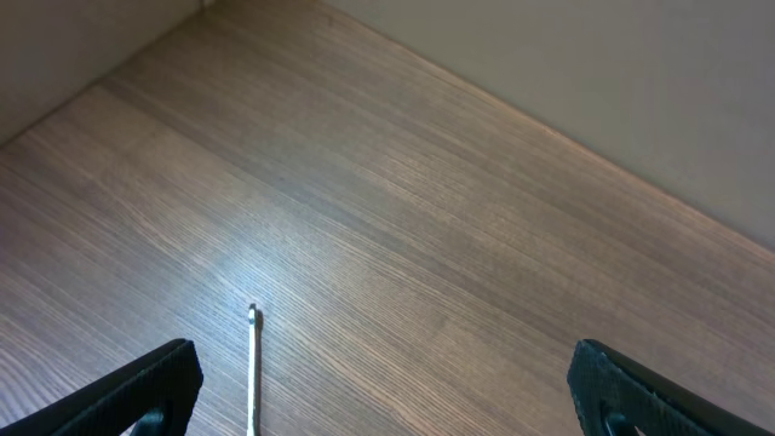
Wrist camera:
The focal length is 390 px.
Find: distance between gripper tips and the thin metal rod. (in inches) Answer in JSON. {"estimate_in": 11.2}
